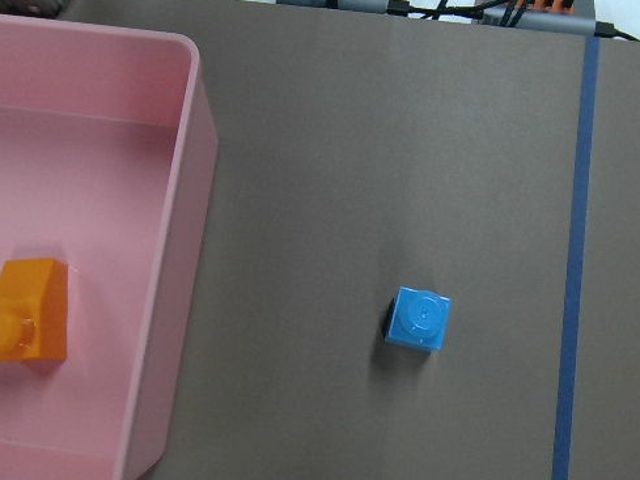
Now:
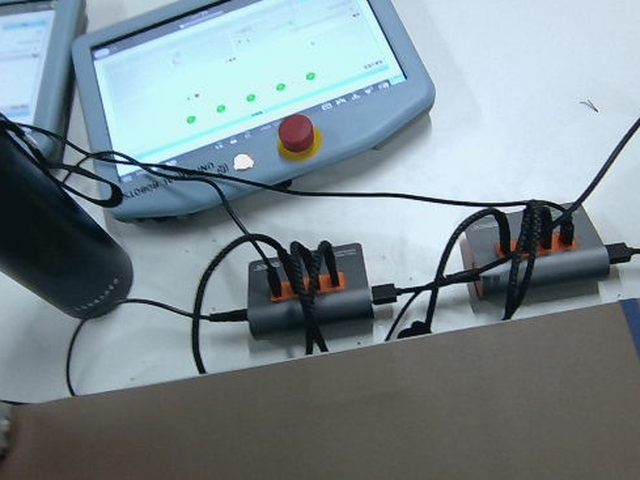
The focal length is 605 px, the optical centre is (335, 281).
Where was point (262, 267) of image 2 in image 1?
out of view
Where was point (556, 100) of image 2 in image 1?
out of view
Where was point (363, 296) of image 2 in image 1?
[381, 2]
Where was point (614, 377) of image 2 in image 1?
[557, 90]
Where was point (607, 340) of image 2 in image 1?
[564, 62]
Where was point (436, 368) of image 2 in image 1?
[423, 45]
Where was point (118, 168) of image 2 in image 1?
out of view
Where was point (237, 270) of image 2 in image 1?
out of view
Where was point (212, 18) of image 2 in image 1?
out of view
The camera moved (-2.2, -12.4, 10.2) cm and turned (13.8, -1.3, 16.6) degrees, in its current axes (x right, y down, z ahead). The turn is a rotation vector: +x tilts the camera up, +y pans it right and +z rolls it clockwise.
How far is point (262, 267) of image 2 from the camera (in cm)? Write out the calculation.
Same point in image 1: out of view, so can't triangulate
Depth: about 48.7 cm
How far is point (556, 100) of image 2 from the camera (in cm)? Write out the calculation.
Same point in image 1: out of view, so can't triangulate
Depth: about 54.1 cm
